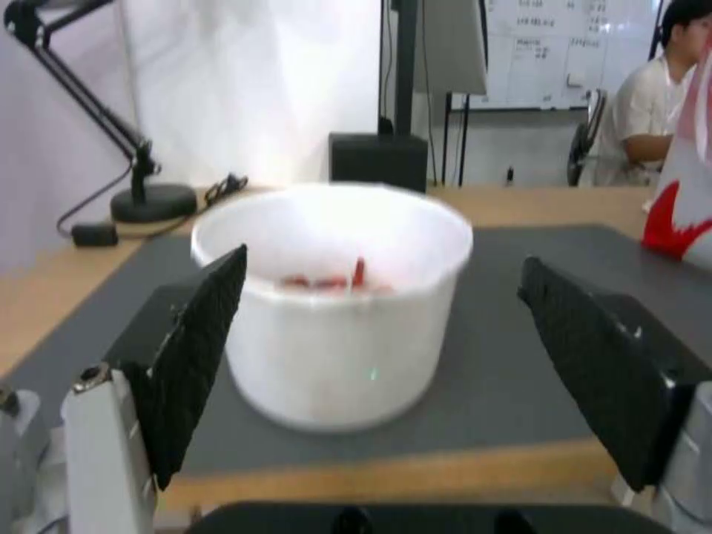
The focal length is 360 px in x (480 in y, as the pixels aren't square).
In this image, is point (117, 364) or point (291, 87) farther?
point (291, 87)

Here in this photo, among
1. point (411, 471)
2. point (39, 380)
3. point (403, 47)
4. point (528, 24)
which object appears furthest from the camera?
point (528, 24)

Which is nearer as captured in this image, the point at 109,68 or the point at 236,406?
the point at 236,406

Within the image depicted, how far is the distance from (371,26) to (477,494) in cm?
74.0

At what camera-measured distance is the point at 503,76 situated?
2916mm

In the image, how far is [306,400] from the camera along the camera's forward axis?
0.862ft

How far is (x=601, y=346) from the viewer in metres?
0.089

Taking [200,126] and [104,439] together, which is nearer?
[104,439]

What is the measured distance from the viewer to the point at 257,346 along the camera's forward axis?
0.252 metres

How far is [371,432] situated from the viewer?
0.899 feet

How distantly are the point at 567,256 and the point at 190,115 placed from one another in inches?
30.53

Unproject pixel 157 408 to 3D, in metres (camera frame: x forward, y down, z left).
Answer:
(0.077, 0.023, 0.043)

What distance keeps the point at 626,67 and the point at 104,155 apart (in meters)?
3.768

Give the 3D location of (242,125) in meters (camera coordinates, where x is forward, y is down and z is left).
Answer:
(0.818, -0.240, 0.261)

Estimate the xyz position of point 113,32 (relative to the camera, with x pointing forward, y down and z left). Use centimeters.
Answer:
(71.9, -35.3, 49.2)

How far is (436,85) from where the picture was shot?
2.022 m

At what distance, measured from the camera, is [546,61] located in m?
2.941

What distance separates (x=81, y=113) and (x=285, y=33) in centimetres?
44.3

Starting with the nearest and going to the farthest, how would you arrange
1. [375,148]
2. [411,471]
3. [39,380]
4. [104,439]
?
1. [104,439]
2. [411,471]
3. [39,380]
4. [375,148]

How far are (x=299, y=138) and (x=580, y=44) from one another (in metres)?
3.096

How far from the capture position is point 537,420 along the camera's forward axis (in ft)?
0.936

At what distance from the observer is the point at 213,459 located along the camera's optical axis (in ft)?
0.822

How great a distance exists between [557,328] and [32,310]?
0.504m
